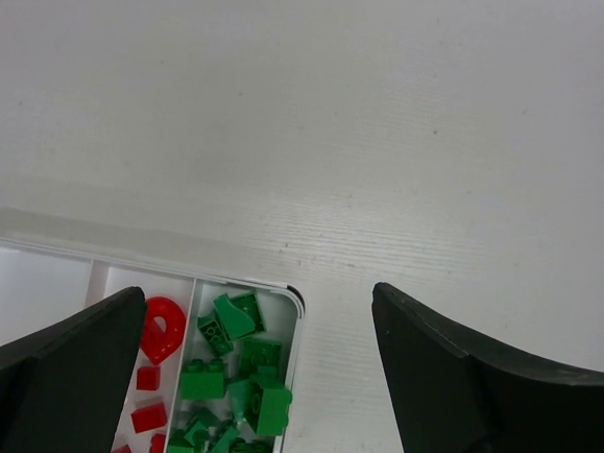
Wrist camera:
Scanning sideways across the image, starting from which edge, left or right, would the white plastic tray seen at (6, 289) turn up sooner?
left
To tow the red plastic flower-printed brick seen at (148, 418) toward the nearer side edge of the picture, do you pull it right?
no
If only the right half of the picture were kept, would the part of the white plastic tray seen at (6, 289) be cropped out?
yes
